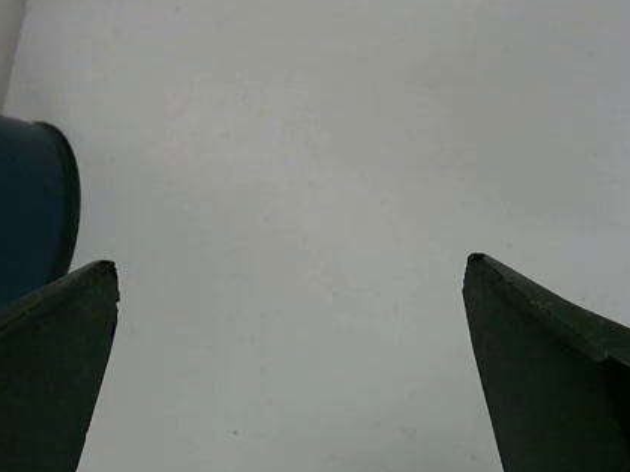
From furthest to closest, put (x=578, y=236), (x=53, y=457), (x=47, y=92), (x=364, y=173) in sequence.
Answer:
(x=47, y=92) > (x=364, y=173) > (x=578, y=236) > (x=53, y=457)

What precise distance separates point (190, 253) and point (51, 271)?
0.580ft

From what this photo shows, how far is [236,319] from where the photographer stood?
42.2cm

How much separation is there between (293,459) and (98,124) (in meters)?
0.369

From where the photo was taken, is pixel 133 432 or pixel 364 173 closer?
pixel 364 173

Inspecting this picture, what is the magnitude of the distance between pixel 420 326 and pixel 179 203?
0.760 feet

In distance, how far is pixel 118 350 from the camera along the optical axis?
49.8 centimetres

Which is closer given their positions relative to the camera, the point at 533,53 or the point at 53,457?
the point at 53,457

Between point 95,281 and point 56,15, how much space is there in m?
0.631

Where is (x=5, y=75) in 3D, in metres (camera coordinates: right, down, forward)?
(-0.383, -0.198, 0.716)

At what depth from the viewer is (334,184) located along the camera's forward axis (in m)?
0.385

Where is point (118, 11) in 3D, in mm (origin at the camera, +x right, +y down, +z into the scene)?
(-197, -225, 577)

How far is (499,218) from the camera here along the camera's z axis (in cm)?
31.6

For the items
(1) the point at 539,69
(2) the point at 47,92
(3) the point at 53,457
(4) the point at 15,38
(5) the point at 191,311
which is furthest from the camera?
(4) the point at 15,38

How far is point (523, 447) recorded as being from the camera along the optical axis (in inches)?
4.42

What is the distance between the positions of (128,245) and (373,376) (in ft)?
0.857

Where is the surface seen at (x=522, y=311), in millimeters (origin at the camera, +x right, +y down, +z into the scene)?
(38, 14, 109)

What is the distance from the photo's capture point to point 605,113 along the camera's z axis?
29.0 cm

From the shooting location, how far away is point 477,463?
0.309 m

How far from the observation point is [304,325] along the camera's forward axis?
1.264 ft

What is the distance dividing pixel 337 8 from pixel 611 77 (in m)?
0.191

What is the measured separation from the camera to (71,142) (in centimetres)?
59.2

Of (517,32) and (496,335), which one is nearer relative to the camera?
(496,335)
